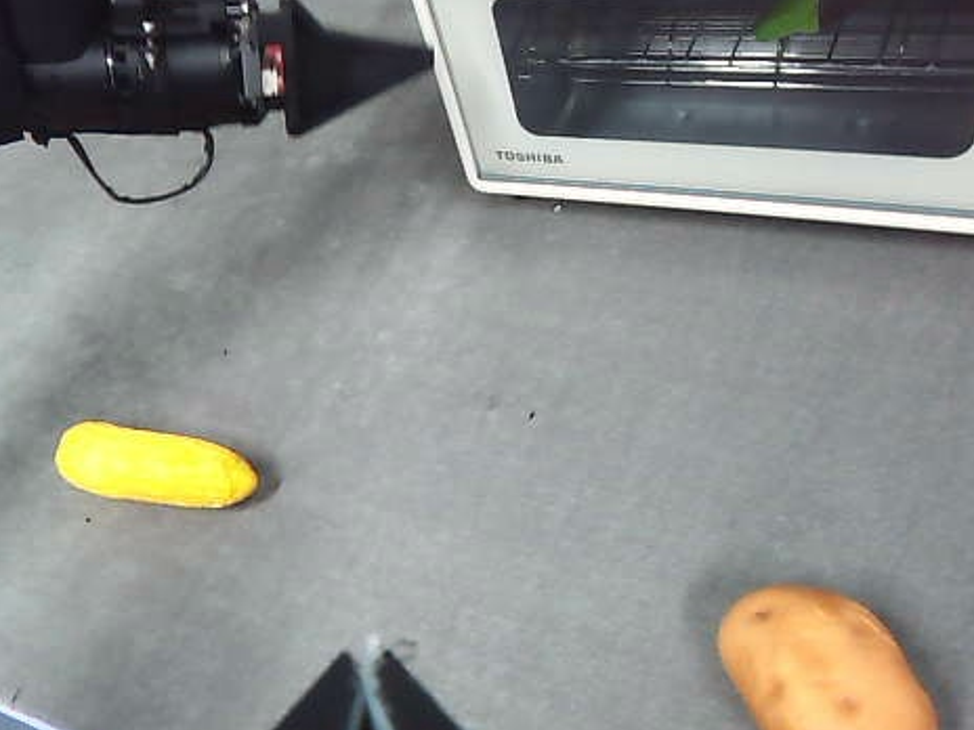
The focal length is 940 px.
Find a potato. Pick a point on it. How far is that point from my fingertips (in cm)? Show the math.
Where the fingertips would meet: pixel (368, 674), depth ≈ 13.4 cm
Potato: pixel (828, 689), depth ≈ 35.6 cm
Ahead = object depth - fingertip depth = 35.6 - 13.4 = 22.2 cm
Right of the fingertips ≈ 17.2 cm
Down from the fingertips ≈ 4.8 cm
Total distance = √(ahead² + right² + down²) = √(22.2² + 17.2² + 4.8²) = 28.5 cm
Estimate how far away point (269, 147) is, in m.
0.712
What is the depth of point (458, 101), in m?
0.534
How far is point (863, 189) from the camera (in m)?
0.473
